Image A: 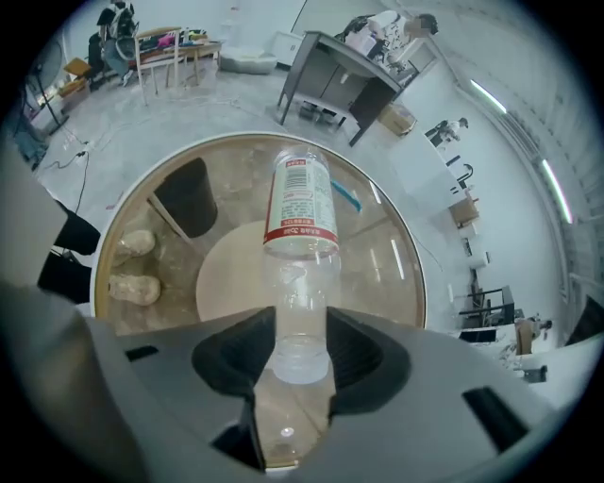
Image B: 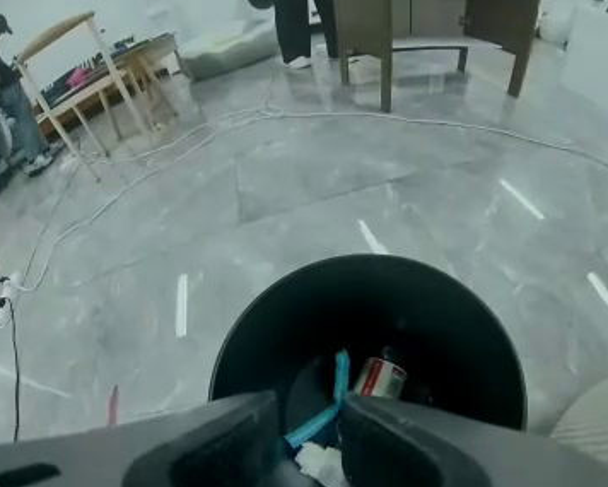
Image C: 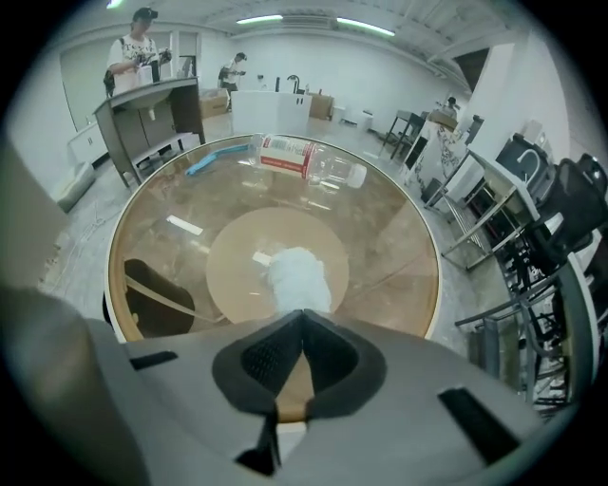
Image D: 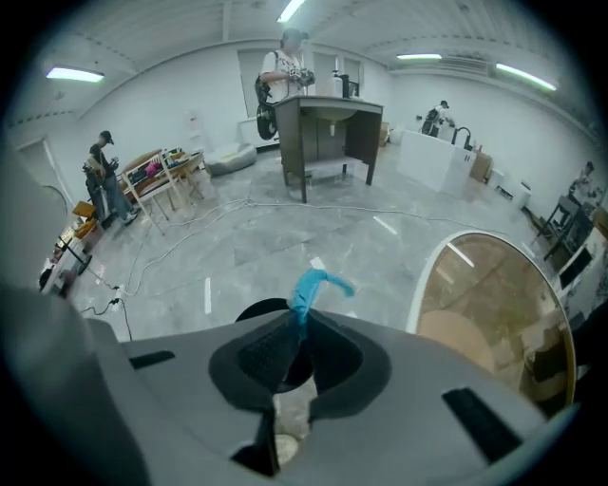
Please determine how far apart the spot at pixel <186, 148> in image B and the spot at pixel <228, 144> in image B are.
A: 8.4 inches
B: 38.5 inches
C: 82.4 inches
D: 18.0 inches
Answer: A: 8.4 inches
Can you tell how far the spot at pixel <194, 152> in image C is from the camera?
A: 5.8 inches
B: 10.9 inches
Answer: B: 10.9 inches
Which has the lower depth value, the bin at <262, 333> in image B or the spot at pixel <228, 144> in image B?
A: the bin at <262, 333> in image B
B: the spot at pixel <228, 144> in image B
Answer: A: the bin at <262, 333> in image B
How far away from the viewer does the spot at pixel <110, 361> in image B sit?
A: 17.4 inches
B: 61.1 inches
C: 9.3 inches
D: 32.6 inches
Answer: A: 17.4 inches
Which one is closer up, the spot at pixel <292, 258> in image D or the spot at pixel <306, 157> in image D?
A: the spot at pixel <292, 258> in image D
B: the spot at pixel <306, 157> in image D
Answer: A: the spot at pixel <292, 258> in image D
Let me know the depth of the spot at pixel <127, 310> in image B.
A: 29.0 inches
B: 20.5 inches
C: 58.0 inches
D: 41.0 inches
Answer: B: 20.5 inches
